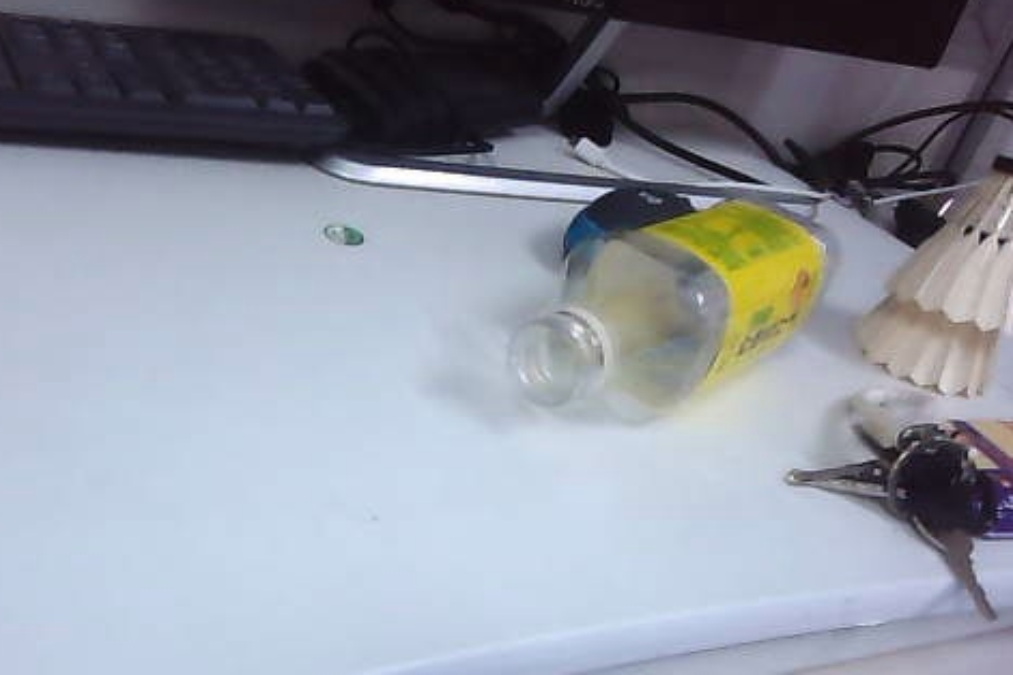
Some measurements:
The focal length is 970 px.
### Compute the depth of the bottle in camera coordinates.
Approximately 32.2 cm.

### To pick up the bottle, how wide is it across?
Approximately 5.9 cm.

